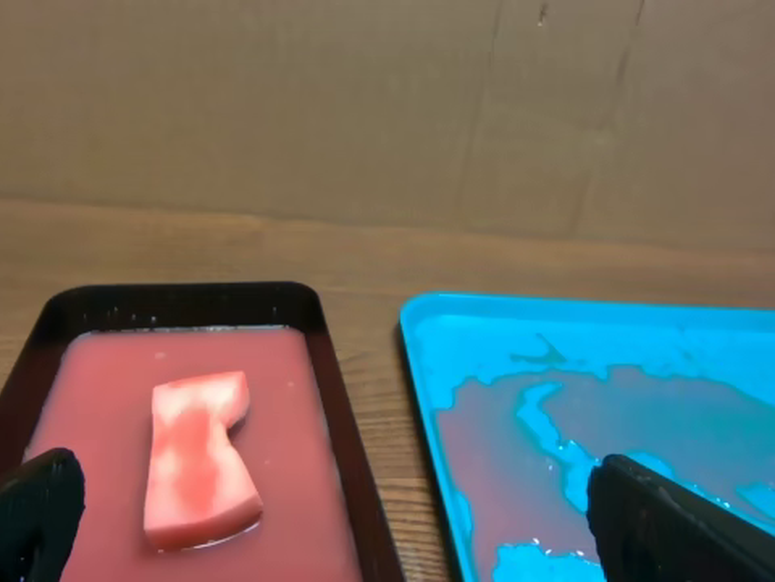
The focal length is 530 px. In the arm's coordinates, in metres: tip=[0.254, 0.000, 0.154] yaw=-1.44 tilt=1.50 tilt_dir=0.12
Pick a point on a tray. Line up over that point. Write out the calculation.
Tray: at (696, 388)
Going straight down, the gripper lands: below the image
Gap right in the image ≈ 0.287 m
Gap up in the image ≈ 0.237 m
Image right, in the arm's axes = (cos(yaw), sin(yaw)) = (cos(-1.44), sin(-1.44)) = (0.130, -0.991)
Image up, in the arm's axes = (-sin(yaw), cos(yaw)) = (0.991, 0.130)
Move = gap right × image right + gap up × image up = 0.287 × (0.130, -0.991) + 0.237 × (0.991, 0.130) = (0.272, -0.254) m
New position = tip + move = (0.254, 0.000) + (0.272, -0.254) = (0.526, -0.254) m
Length of the move = √(0.272² + (-0.254)²) = 0.372 m
Already lined up (within 0.02 m)? 0.372 ≥ 0.02, so no
